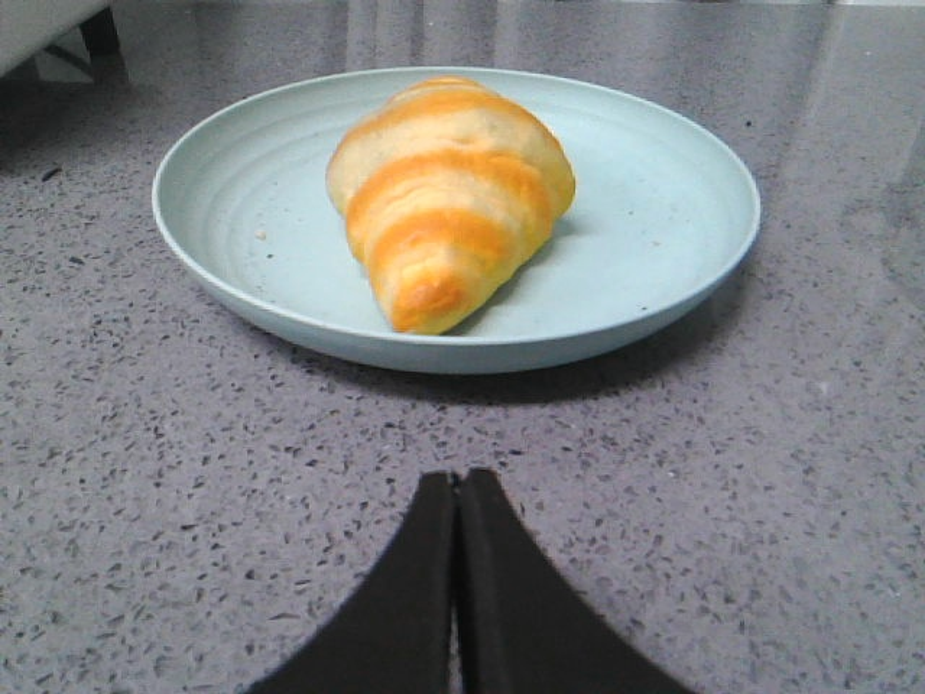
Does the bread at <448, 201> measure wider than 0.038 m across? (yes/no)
Yes.
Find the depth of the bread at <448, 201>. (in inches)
About 8.1 in.
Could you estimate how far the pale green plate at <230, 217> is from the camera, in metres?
About 0.254 m.
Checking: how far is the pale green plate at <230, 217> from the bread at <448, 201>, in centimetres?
About 9.2 cm.
